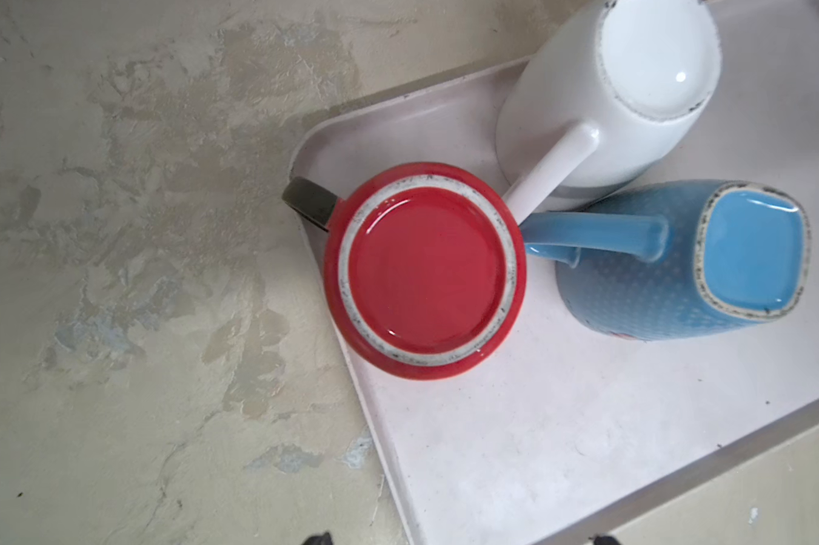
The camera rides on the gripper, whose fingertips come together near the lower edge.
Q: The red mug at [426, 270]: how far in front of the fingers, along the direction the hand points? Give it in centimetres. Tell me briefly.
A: 8 cm from the fingertips.
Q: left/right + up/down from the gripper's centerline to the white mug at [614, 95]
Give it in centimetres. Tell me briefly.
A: It needs 5 cm to the right and 8 cm up.
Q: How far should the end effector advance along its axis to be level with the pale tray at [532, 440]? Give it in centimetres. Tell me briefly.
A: Around 12 cm to go.
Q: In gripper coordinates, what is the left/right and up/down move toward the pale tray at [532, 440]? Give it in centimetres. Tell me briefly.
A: Move 4 cm to the right and 10 cm down.
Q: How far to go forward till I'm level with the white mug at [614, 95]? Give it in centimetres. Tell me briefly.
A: 10 cm or so.
